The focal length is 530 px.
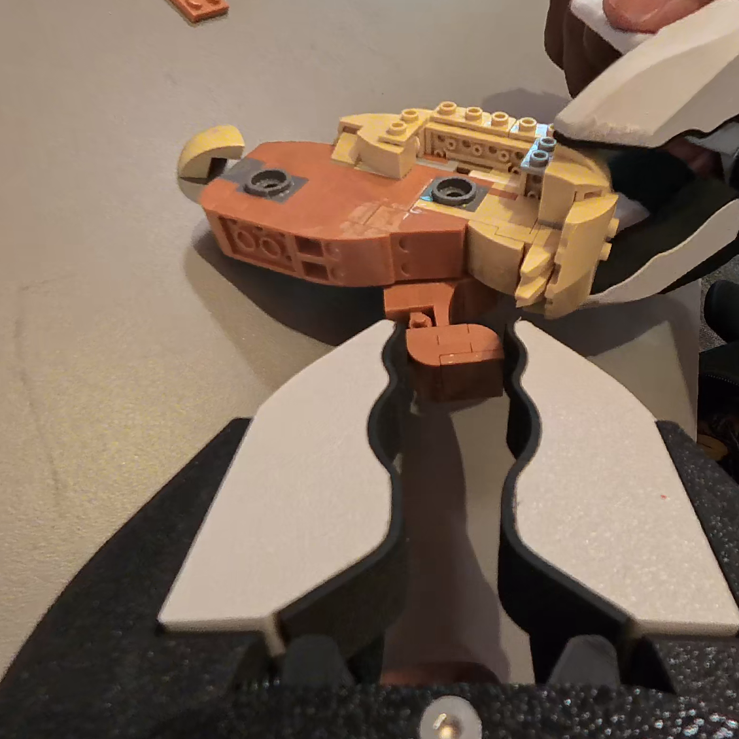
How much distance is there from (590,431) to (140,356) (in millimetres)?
113

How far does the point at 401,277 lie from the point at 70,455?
87mm

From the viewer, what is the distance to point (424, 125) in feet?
0.481

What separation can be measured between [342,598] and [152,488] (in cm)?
8.2

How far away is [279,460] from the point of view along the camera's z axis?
8.8cm

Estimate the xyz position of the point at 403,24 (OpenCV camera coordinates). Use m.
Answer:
(0.018, -0.158, 0.242)

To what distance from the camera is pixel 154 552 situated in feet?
0.247

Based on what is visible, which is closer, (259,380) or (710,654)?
(710,654)

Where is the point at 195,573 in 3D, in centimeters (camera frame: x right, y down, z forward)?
(-2.1, 2.6, 7.2)

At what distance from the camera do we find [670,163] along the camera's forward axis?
7.23 inches

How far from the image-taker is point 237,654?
6.2cm

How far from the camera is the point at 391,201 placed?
0.456ft

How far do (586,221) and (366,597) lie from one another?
0.095 metres

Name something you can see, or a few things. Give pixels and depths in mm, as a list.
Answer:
- small blue-grey studs [538, 155]: 130 mm
- grey desk [0, 356]: 135 mm
- small reddish-brown block [458, 359]: 126 mm

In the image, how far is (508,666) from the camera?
151 mm

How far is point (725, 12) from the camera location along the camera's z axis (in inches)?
4.44

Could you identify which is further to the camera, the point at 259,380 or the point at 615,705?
the point at 259,380
